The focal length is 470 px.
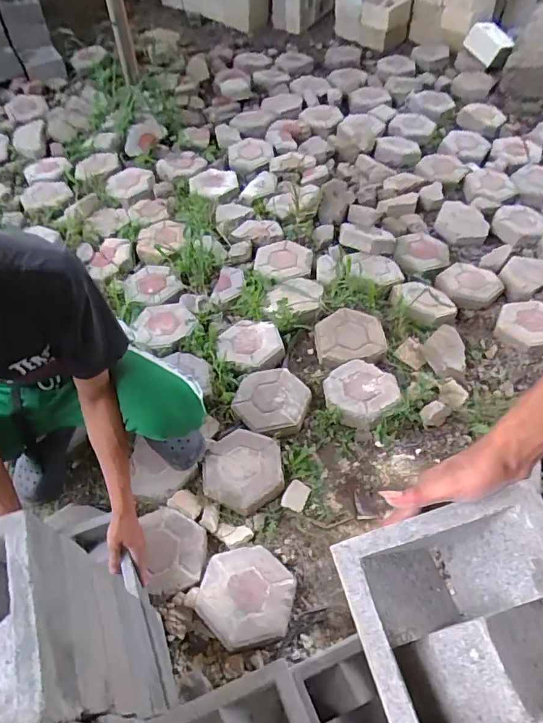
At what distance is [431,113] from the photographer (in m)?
2.538

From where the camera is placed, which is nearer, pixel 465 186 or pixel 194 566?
pixel 194 566

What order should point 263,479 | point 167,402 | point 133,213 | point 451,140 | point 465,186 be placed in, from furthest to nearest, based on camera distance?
point 451,140, point 465,186, point 133,213, point 263,479, point 167,402

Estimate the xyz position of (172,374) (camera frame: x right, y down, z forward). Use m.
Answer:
(-0.180, 0.025, 0.843)

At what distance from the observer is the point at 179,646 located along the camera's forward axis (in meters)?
0.928

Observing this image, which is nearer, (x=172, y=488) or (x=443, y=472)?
(x=443, y=472)

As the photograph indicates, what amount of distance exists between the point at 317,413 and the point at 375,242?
802mm

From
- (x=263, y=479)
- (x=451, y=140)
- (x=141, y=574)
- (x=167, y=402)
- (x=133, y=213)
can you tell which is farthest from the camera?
(x=451, y=140)

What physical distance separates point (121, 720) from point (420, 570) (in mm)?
400

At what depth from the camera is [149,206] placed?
6.161ft

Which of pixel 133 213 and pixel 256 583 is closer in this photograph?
pixel 256 583

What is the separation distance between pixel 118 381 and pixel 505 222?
1.735 m

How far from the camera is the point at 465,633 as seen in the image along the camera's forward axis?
1.249ft

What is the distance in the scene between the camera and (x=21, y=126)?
7.071 feet

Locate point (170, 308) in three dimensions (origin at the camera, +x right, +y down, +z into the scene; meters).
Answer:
(-0.323, -0.166, 1.505)

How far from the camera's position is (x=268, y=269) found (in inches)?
64.38

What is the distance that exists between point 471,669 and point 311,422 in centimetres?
87.9

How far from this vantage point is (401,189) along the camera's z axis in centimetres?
206.1

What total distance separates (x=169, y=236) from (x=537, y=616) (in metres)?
1.587

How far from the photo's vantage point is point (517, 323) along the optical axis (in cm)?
152.8

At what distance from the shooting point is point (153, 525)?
106.3cm

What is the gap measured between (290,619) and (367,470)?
0.396m

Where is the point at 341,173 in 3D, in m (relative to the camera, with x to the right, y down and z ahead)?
(0.309, -0.830, 2.156)
